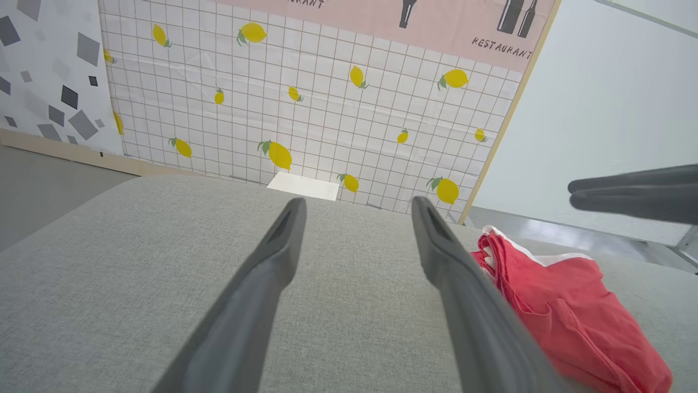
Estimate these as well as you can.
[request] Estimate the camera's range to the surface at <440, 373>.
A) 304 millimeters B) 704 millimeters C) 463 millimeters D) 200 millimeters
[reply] D)
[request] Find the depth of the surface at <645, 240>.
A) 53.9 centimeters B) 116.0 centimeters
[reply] B)
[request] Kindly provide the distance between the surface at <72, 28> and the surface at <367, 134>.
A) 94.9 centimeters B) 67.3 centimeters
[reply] A)
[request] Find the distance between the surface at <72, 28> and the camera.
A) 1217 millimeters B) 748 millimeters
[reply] B)
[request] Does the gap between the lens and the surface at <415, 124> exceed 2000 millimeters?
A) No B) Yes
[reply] A)
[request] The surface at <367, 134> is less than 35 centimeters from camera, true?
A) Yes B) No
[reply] B)
